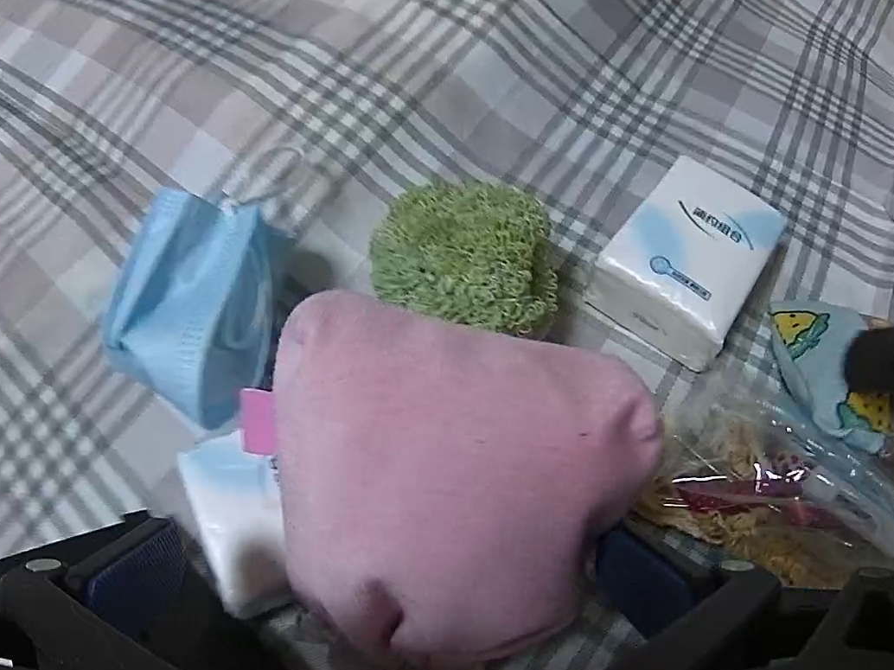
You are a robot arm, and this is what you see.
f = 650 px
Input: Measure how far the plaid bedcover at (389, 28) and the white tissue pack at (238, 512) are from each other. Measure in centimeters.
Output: 22.5 centimeters.
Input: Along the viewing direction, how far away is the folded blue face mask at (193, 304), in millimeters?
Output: 185 millimeters.
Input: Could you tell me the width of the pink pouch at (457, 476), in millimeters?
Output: 62 millimeters.
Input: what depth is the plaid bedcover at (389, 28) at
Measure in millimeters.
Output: 270 millimeters.
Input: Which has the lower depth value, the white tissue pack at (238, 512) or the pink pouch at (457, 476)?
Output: The pink pouch.
